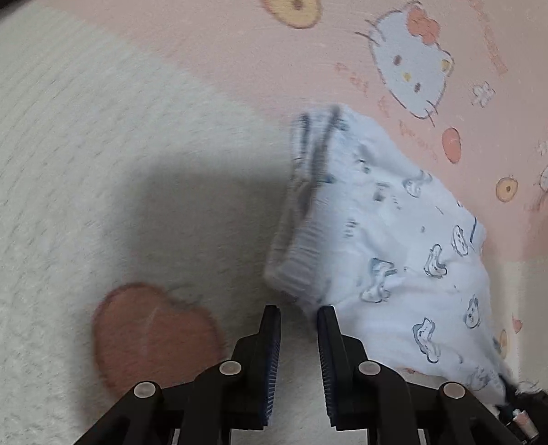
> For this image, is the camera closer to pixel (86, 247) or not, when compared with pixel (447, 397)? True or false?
false
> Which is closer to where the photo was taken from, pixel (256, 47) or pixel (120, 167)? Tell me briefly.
Going with pixel (120, 167).
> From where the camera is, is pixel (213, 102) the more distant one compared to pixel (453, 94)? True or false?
false
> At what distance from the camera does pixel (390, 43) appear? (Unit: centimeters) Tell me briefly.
Close to 28.3cm.
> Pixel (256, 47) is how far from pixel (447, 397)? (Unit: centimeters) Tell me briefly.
Somewhere around 25.5cm.
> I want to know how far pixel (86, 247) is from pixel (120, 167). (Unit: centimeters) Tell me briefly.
Estimated: 4.1cm.
